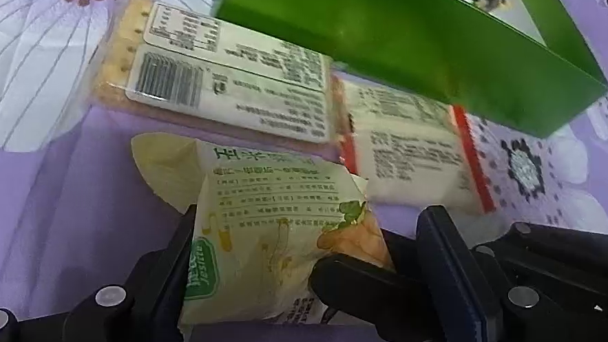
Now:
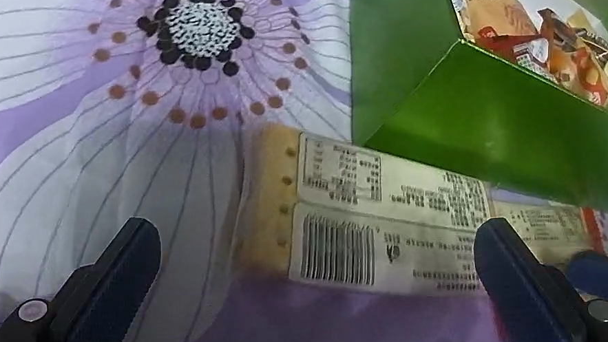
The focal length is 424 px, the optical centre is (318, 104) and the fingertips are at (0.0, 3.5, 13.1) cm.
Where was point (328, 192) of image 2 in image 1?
[168, 39]
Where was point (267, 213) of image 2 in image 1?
[117, 50]
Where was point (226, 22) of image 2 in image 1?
out of view
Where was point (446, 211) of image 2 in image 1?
[278, 68]
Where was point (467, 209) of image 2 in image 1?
[302, 70]
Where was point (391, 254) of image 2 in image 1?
[216, 88]
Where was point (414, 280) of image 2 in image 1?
[236, 111]
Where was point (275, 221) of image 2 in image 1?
[122, 55]
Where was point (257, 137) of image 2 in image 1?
[124, 8]
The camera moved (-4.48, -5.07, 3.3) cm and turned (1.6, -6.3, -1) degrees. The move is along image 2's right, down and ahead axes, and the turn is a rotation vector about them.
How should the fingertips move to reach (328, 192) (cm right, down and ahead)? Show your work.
Same point in image 1: (168, 39)
Lens distortion: small
Corrected for the turn = (168, 39) rotated by (-1.6, 6.3, 1) degrees = (220, 51)
Parallax in y = 51 − 192 = -141 px
Pixels from centre = 51 − 104 = -53 px
Depth = (focal length × move down − pixels from centre × move ahead) ÷ parallax = (424 × (-5.07) − (-53) × 3.3) ÷ (-141) = (-2149.68 − (-174.9)) ÷ (-141) = -1974.78 ÷ (-141) = 14.0 cm
Right of the camera = (x − centre x) × depth ÷ focal length = (328 − 318) × 14.0 ÷ 424 = 0.3 cm
Down from the camera = (y − centre y) × depth ÷ focal length = (192 − 104) × 14.0 ÷ 424 = 2.9 cm
From the fingertips = (right, down, depth) − fingertips = (0.3, 2.9, 14.0) − (0.0, 3.5, 13.1) = (0.3, -0.6, 0.9) cm
If I closed now, would that point be between the fingertips? maybe
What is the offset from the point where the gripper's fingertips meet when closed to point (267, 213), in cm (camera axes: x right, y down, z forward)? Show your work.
Same point in image 1: (117, 50)
Lens distortion: noticeable, but triangulation still works here
Corrected for the turn = (117, 50) rotated by (-1.6, 6.3, 1) degrees = (173, 61)
Parallax in y = 61 − 213 = -152 px
Pixels from centre = 61 − 104 = -43 px
Depth = (focal length × move down − pixels from centre × move ahead) ÷ parallax = (424 × (-5.07) − (-43) × 3.3) ÷ (-152) = (-2149.68 − (-141.9)) ÷ (-152) = -2007.78 ÷ (-152) = 13.2 cm
Right of the camera = (x − centre x) × depth ÷ focal length = (267 − 318) × 13.2 ÷ 424 = -1.6 cm
Down from the camera = (y − centre y) × depth ÷ focal length = (213 − 104) × 13.2 ÷ 424 = 3.4 cm
From the fingertips = (right, down, depth) − fingertips = (-1.6, 3.4, 13.2) − (0.0, 3.5, 13.1) = (-1.6, -0.1, 0.1) cm
If I closed now, would that point be between the fingertips? yes
